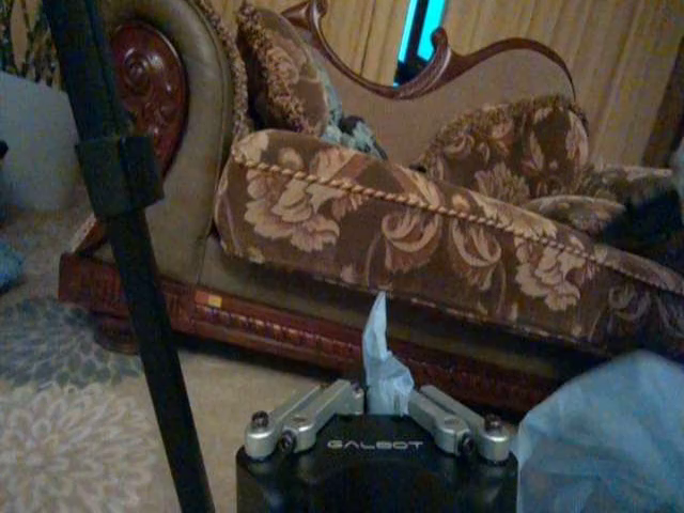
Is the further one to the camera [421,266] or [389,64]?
[389,64]

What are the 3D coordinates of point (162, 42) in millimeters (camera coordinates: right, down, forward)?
(-356, -317, 666)

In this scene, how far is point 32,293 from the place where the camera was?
2.825ft

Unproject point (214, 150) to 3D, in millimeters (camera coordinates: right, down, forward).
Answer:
(-276, -173, 720)

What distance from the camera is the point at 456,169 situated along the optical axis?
4.519ft

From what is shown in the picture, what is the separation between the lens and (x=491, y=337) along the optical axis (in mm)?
907

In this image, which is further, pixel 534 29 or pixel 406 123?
pixel 534 29

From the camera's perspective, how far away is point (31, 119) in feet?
3.819

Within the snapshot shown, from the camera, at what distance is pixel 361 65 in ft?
6.966

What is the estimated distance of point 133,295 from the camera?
0.215 m

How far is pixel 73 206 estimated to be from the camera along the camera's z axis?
4.357ft

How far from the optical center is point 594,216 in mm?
1058

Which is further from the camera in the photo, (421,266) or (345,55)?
(345,55)

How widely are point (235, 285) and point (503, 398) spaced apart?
29.03 inches

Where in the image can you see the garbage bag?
[604, 438]

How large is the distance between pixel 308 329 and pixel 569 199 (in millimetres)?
923

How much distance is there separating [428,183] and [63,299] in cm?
79.6

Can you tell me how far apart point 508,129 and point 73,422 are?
1.566 metres
